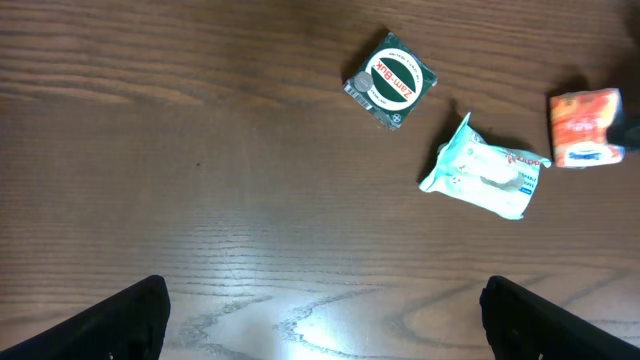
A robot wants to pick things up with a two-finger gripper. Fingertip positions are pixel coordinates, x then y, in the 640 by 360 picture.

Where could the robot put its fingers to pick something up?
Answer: [[354, 55], [416, 115]]

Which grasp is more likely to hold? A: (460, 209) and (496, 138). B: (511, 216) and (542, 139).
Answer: A

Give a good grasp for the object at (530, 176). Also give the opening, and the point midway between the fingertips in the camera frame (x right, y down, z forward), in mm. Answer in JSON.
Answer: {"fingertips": [[460, 211], [492, 137]], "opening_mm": 83, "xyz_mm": [157, -6, 330]}

